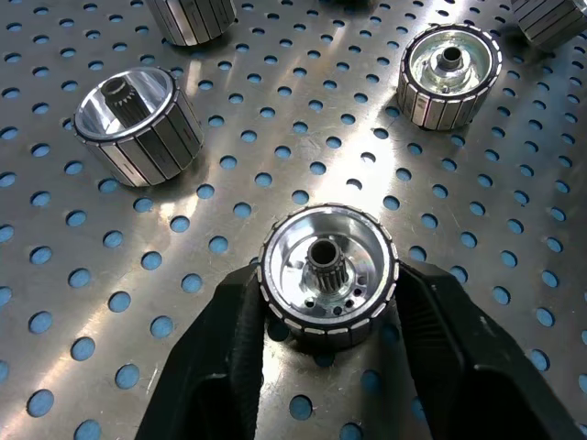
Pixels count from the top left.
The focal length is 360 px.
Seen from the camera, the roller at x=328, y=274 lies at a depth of 0.094 meters.
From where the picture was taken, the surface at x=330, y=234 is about 0.108 meters away.
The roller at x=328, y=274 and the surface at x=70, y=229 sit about 0.090 meters from each other.
